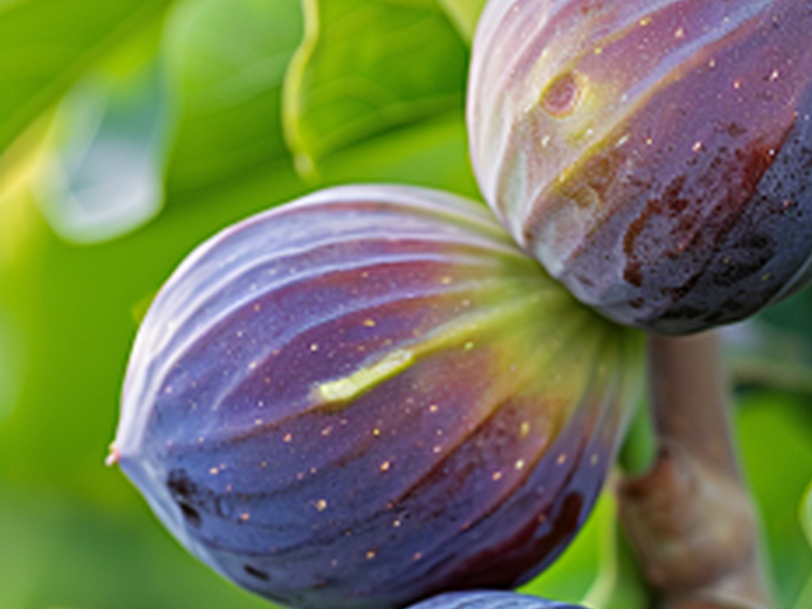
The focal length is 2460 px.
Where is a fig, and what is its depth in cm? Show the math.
Pixel: (372, 404)
Opposite edges: (127, 404), (631, 404)
Size in pixels = 631 - 127 = 504 px
Actual size ≈ 5.7 cm
Distance = focal length × actual size / size in pixels = 2460 × 5.7 / 504 = 27.8 cm
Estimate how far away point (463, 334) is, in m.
0.277
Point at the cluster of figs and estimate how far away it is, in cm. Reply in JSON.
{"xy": [470, 484], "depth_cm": 27.6}
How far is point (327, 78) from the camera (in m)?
0.350
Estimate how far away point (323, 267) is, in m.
0.276
